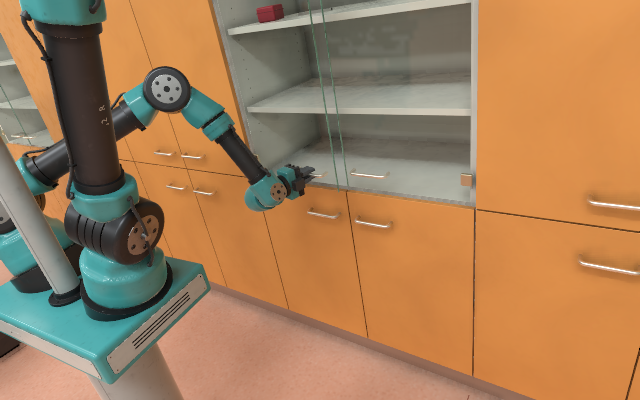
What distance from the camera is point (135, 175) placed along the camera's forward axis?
2017mm

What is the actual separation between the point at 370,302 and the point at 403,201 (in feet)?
1.564

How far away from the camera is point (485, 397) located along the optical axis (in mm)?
1403

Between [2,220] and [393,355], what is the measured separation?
1.354 meters

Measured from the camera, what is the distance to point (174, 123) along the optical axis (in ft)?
5.358

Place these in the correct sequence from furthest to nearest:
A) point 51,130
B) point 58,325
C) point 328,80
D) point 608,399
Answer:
1. point 51,130
2. point 328,80
3. point 608,399
4. point 58,325

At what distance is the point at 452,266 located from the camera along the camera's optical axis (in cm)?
120.0

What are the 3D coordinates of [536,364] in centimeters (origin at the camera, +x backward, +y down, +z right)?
(-119.8, 48.8, 64.3)

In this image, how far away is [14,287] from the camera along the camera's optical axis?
974 millimetres

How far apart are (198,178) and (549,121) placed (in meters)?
1.325

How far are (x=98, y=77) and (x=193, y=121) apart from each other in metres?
0.441

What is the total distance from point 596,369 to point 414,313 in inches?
20.43

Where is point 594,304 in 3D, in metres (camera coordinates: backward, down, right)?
(-1.013, 0.262, 0.689)

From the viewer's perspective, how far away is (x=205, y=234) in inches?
75.09

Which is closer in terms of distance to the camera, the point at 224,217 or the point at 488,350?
the point at 488,350

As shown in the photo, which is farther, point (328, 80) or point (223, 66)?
point (328, 80)

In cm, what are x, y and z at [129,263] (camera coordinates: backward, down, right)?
(-74.4, 11.7, -35.1)

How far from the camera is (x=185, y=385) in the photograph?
1.662m

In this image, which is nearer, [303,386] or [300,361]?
[303,386]

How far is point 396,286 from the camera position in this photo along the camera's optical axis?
136.8cm

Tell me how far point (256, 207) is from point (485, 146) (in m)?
0.626

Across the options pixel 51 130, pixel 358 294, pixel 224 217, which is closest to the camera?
pixel 358 294

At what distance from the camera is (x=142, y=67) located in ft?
5.177
